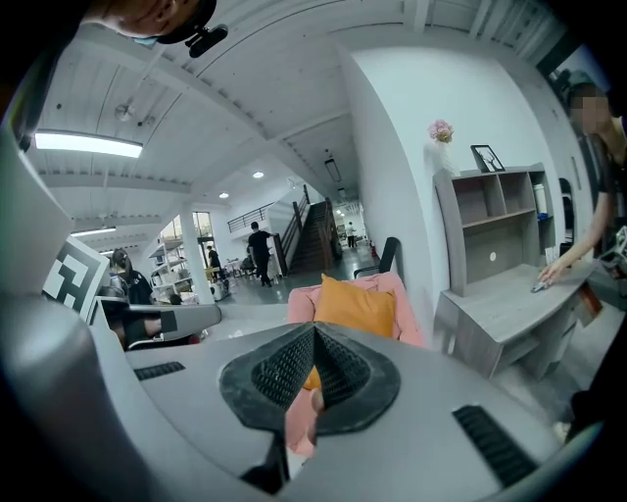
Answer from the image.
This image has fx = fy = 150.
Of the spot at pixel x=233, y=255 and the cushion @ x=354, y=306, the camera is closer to the cushion @ x=354, y=306.
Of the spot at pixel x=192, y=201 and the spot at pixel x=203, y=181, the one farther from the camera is the spot at pixel x=192, y=201.
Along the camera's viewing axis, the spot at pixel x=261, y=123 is 1.56 meters out.
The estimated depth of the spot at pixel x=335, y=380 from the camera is 0.08 meters.
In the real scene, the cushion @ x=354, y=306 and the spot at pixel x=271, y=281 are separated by 3.39 meters, point to point.
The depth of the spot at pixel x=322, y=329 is 0.09 meters.
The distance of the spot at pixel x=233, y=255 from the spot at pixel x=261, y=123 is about 3.86 meters.
